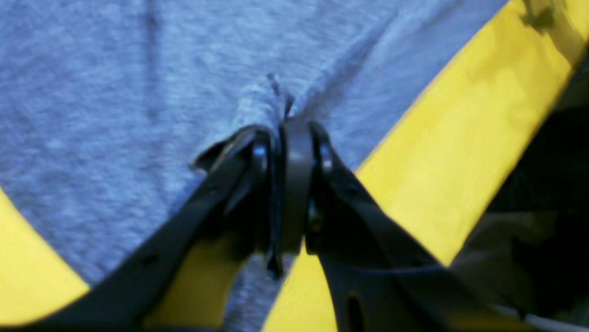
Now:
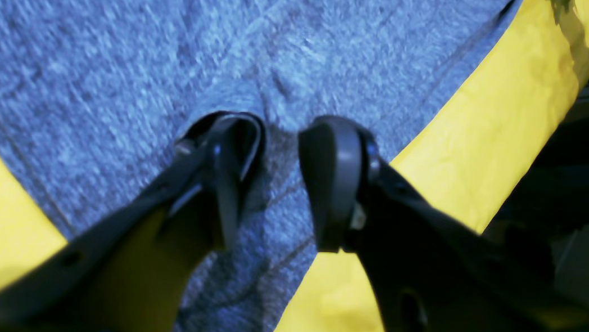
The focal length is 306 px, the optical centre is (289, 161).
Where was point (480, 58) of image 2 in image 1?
[442, 61]
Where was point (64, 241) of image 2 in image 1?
[76, 274]
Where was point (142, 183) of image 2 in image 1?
[131, 223]
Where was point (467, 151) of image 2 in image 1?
[439, 151]
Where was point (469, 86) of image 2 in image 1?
[433, 90]
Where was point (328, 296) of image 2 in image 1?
[307, 301]
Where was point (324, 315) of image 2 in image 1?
[304, 318]
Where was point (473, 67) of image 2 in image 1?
[435, 71]
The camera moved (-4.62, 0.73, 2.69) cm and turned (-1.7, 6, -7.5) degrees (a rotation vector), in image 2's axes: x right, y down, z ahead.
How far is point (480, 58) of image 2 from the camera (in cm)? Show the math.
Same point in image 1: (442, 61)
Lens distortion: small
With the camera's turn undone = (442, 61) rotated by (1.7, -6, 7.5) degrees = (417, 74)
Shift in x = 417 − 480 = -63 px
Pixels from centre = 417 − 289 = 128 px
Depth = (focal length × move right − pixels from centre × move ahead) ÷ shift = (306 × (-4.62) − 128 × 2.69) ÷ (-63) = (-1413.72 − 344.32) ÷ (-63) = -1758.04 ÷ (-63) = 27.9 cm
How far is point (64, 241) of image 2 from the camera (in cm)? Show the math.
Same point in image 1: (76, 274)
Lens distortion: small
With the camera's turn undone = (76, 274) rotated by (1.7, -6, 7.5) degrees = (13, 240)
Shift in x = 13 − 64 = -51 px
Pixels from centre = 13 − 289 = -276 px
Depth = (focal length × move right − pixels from centre × move ahead) ÷ shift = (306 × (-4.62) − (-276) × 2.69) ÷ (-51) = (-1413.72 − (-742.44)) ÷ (-51) = -671.28 ÷ (-51) = 13.2 cm
